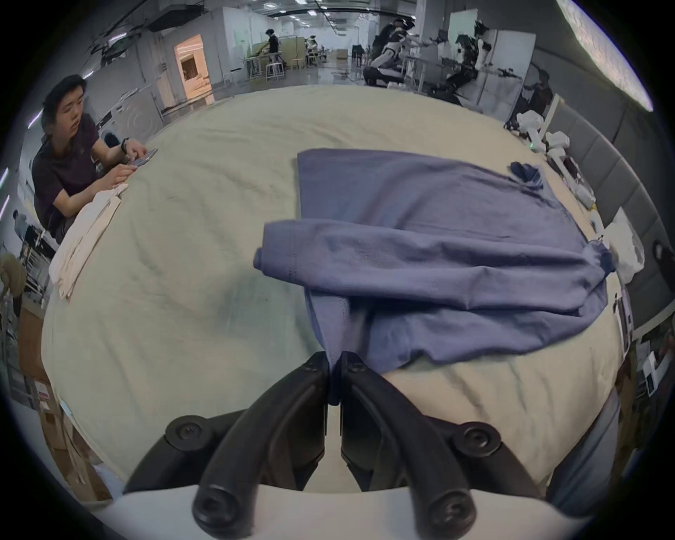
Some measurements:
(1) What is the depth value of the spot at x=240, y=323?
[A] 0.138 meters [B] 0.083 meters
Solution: A
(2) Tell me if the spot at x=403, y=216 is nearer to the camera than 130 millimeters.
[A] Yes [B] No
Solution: B
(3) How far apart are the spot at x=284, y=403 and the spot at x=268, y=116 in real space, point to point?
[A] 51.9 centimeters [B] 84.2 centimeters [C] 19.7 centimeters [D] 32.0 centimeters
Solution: A
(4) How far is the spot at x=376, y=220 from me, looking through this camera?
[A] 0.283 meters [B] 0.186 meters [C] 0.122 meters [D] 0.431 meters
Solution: B
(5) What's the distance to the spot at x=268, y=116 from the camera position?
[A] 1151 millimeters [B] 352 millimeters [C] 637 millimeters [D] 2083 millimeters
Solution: B
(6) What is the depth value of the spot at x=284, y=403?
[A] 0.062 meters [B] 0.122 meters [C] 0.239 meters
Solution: A
